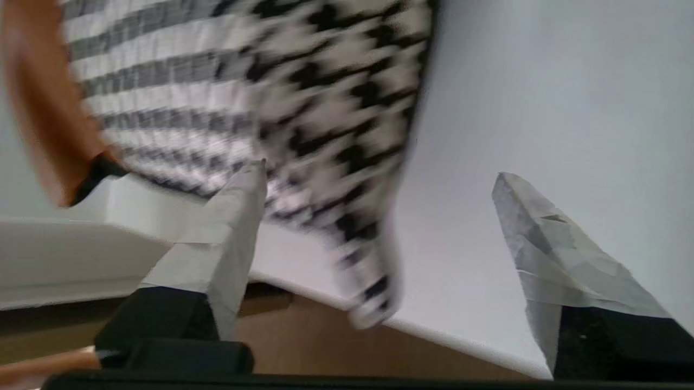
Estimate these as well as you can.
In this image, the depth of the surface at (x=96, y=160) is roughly 13 in.
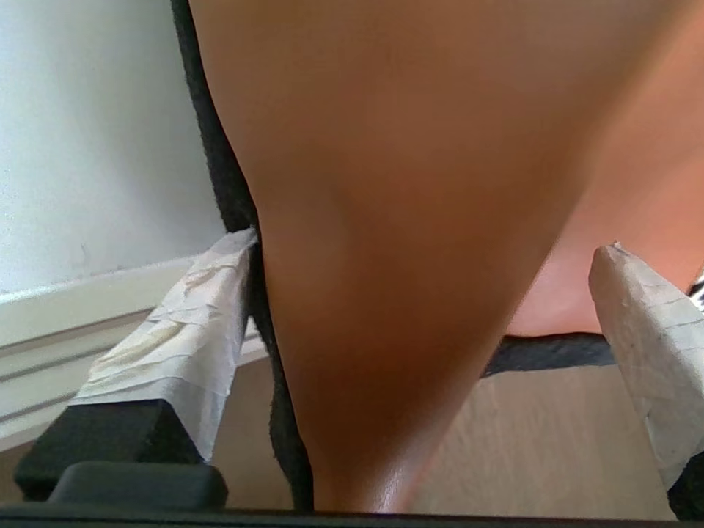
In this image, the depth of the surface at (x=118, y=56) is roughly 26 in.
